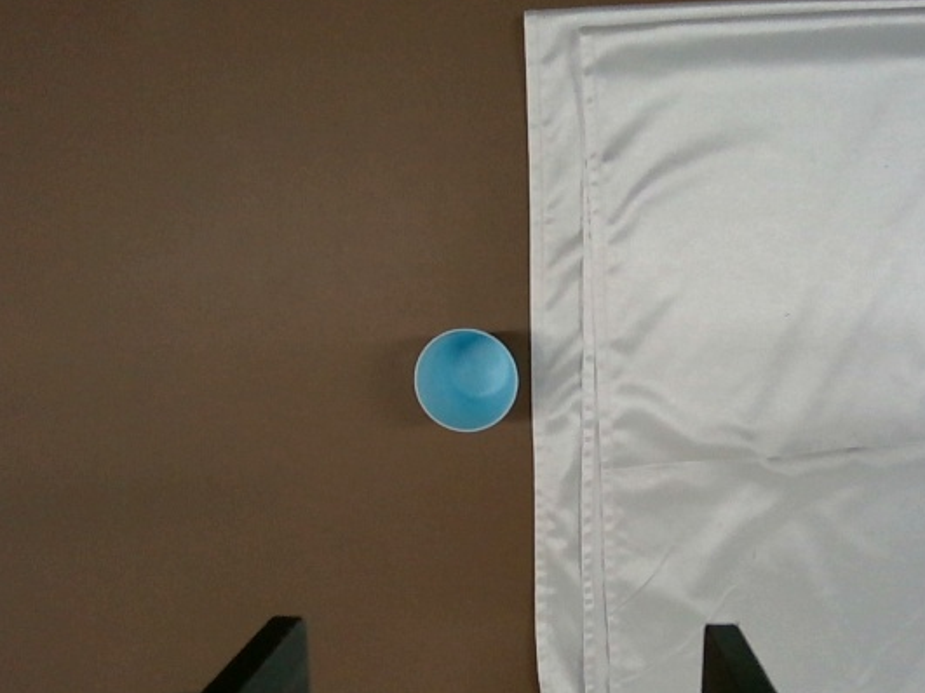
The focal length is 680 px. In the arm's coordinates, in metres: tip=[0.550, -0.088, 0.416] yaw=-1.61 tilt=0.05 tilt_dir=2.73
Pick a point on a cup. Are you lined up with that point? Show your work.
Cup: at (467, 380)
Where the gripper would land: (546, 404)
Offset right in the image ≈ -0.067 m
Offset up in the image ≈ 0.022 m
Image right, in the arm's axes = (cos(yaw), sin(yaw)) = (cos(-1.61), sin(-1.61)) = (-0.039, -0.999)
Image up, in the arm's axes = (-sin(yaw), cos(yaw)) = (0.999, -0.039)
Move = offset right * image right + offset up * image up = -0.067 * (-0.039, -0.999) + 0.022 * (0.999, -0.039) = (0.025, 0.066) m
New position = tip + move = (0.550, -0.088) + (0.025, 0.066) = (0.575, -0.022) m
Distance to move = sqrt(0.025^2 + 0.066^2) = 0.071 m
Lined up (within 0.02 m)? 0.071 >= 0.02, so no
